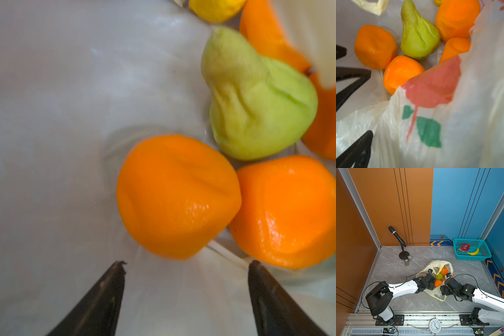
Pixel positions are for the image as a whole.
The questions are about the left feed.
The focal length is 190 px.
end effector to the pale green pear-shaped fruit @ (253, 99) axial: 57 mm
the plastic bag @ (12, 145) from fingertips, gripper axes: left by 142 mm, up by 31 mm, forward by 85 mm
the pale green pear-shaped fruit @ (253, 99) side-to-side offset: right by 42 mm
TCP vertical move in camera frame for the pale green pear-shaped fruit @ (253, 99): up
